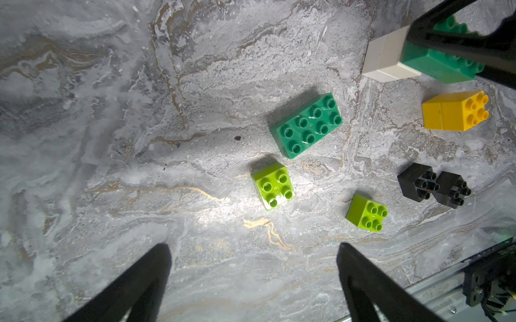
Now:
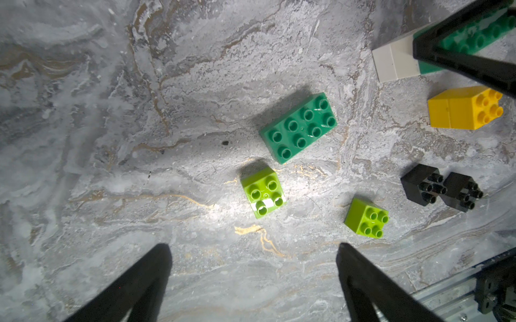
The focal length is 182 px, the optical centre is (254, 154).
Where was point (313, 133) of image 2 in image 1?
[321, 130]
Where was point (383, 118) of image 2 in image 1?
[382, 119]
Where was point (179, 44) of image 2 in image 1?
[198, 43]
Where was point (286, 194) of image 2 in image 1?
[293, 188]
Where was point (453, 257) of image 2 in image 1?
[444, 252]
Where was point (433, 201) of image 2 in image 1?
[427, 197]
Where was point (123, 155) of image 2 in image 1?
[140, 147]
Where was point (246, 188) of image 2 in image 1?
[257, 182]
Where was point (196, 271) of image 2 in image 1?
[206, 263]
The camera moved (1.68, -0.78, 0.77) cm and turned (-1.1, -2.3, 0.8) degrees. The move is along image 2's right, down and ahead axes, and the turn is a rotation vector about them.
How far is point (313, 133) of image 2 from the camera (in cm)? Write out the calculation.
Same point in image 1: (321, 130)
Lens distortion: small
With the camera's turn undone = (321, 130) rotated by (1.1, 2.3, -0.8) degrees = (329, 125)
Shift in x = 329 - 313 = 16 px
Pixels from centre = 329 - 254 = 75 px
Depth = (focal length × move right - pixels from centre × move ahead) / shift = (182 × 1.68 - 75 × 0.77) / 16 = (305.76 - 57.75) / 16 = 248.01 / 16 = 15.5 cm
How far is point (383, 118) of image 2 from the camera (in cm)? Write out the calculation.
Same point in image 1: (382, 119)
Lens distortion: small
With the camera's turn undone = (382, 119) rotated by (1.1, 2.3, -0.8) degrees = (393, 112)
Shift in x = 393 - 383 = 10 px
Pixels from centre = 393 - 254 = 139 px
Depth = (focal length × move right - pixels from centre × move ahead) / shift = (182 × 1.68 - 139 × 0.77) / 10 = (305.76 - 107.03) / 10 = 198.73 / 10 = 19.9 cm
